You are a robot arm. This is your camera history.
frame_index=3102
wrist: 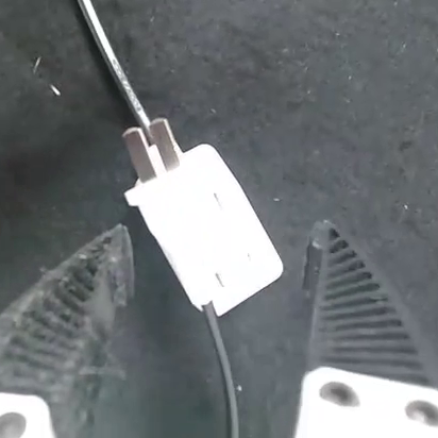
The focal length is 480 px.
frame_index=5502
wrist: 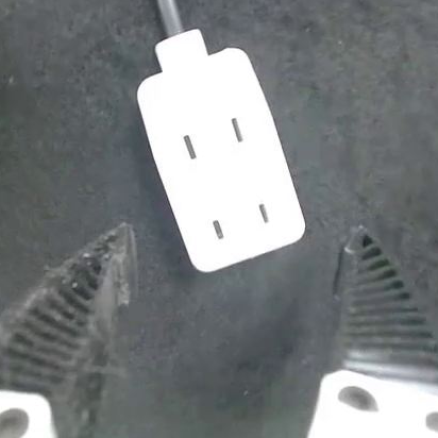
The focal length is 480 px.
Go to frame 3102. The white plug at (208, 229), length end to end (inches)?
2.2
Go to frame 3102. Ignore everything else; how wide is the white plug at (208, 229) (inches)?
1.2
